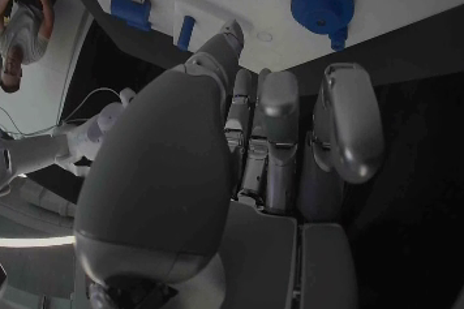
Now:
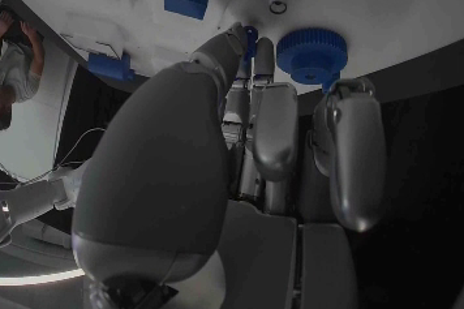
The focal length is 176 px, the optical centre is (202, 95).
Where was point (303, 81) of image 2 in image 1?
[313, 29]
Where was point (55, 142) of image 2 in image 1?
[58, 107]
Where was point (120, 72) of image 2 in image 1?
[141, 18]
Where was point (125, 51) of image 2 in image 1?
out of view
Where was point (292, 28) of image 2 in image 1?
out of view
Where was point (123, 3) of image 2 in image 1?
out of view
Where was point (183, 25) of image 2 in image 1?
out of view
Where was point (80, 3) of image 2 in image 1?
out of view
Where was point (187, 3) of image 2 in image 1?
out of view
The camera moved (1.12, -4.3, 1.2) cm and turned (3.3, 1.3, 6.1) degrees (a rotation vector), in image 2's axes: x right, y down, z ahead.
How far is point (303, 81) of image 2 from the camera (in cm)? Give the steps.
Match in image 1: (313, 29)
Lens distortion: too large to triangulate
Depth by eye ≈ 13.2 cm
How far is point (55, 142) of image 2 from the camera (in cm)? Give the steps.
Match in image 1: (58, 107)
Lens distortion: too large to triangulate
Depth by eye ≈ 131.2 cm
